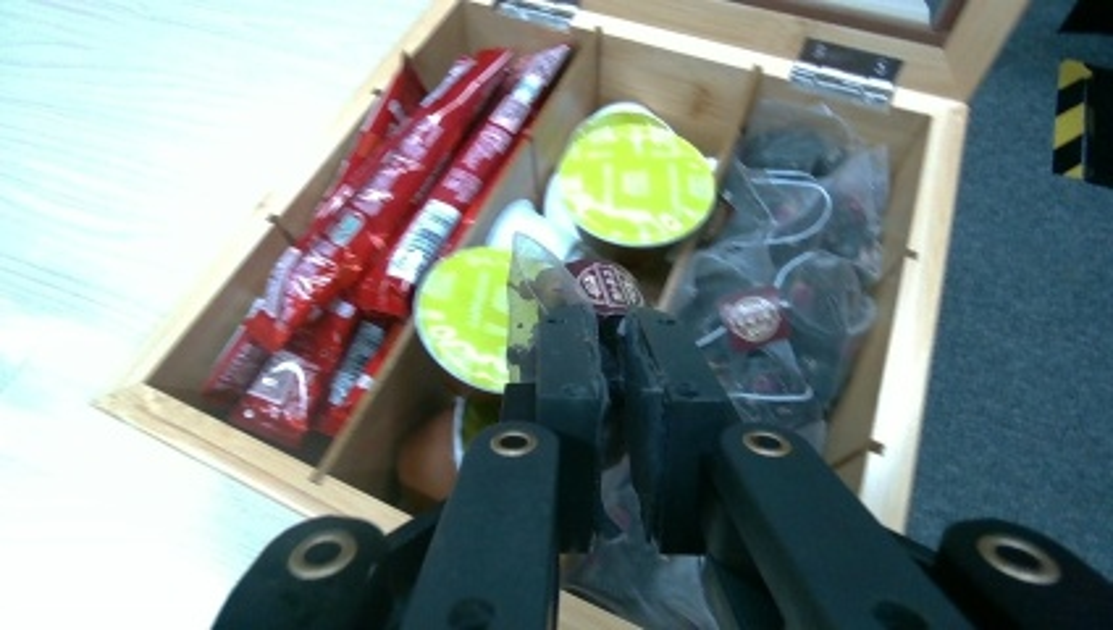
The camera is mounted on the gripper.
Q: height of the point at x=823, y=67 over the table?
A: 7.5 cm.
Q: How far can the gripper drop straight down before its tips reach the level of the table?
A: 13.3 cm.
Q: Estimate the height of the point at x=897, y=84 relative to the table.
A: 7.5 cm.
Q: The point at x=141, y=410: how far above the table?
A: 7.6 cm.
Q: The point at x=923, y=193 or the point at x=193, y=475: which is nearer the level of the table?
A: The point at x=193, y=475.
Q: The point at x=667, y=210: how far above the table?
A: 8.6 cm.
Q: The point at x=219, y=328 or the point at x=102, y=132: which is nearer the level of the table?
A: The point at x=102, y=132.
